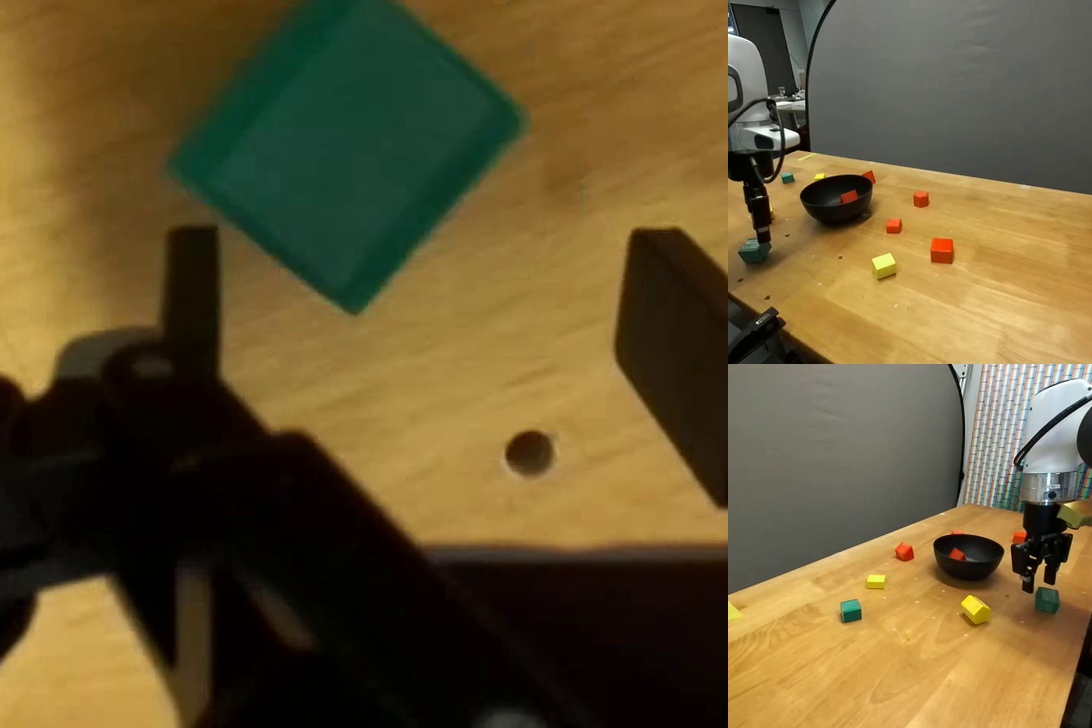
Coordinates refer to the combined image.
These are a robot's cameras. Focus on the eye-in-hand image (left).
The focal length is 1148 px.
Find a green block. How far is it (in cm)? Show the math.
Location: (354, 138)
Edges: (258, 245), (436, 33)
Size in the image = sqrt((436 - 258)**2 + (245 - 33)**2) = 277 px
Physical size ~ 4.3 cm
Depth = focal length * physical size / size in the image = 1148 * 4.3 / 277 = 17.8 cm
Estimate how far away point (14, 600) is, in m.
0.12
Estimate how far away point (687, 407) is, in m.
0.15
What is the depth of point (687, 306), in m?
0.14
